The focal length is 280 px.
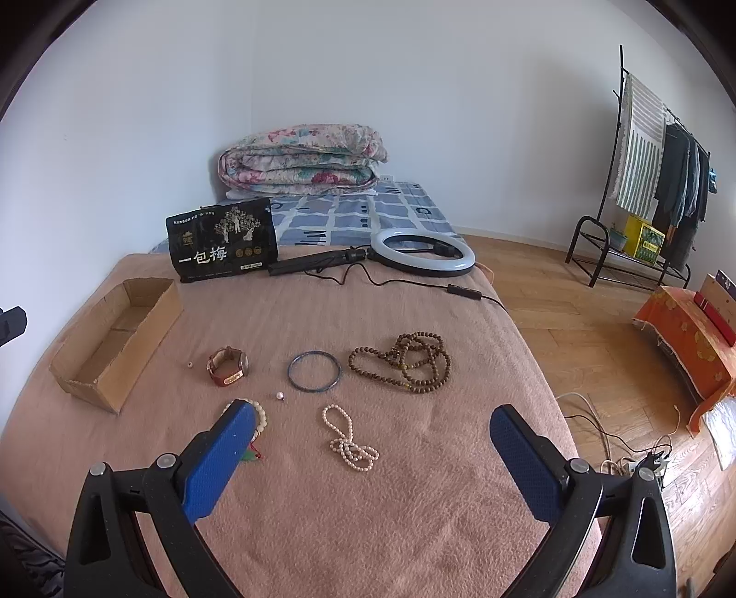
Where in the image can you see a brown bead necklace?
(405, 363)

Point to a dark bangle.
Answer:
(315,370)

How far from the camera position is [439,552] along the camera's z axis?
0.190 metres

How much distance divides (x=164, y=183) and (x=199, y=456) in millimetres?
1069

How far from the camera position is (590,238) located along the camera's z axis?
1.335 metres

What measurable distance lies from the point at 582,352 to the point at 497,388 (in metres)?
0.857

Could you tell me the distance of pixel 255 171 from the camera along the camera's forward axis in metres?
1.043

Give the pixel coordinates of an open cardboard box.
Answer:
(117, 340)

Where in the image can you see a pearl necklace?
(347, 439)

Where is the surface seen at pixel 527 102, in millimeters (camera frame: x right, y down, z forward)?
(972, -1338, 1158)

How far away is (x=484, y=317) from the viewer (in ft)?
1.561

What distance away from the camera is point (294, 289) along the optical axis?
1.688 feet

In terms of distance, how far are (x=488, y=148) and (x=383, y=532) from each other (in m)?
1.849

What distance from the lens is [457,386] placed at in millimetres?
352

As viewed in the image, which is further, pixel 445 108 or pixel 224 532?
pixel 445 108

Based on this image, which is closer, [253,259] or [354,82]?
[253,259]

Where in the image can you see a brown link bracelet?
(226,366)

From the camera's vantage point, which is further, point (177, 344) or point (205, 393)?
point (177, 344)

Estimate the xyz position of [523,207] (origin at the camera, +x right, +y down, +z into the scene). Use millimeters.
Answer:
(1029, -754, 1598)

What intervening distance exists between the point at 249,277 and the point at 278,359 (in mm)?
254

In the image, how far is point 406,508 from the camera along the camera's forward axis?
0.226 m

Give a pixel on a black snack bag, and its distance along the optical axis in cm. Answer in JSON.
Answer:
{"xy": [223, 238], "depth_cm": 51.0}

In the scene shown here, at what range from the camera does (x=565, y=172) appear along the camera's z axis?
1.396 metres
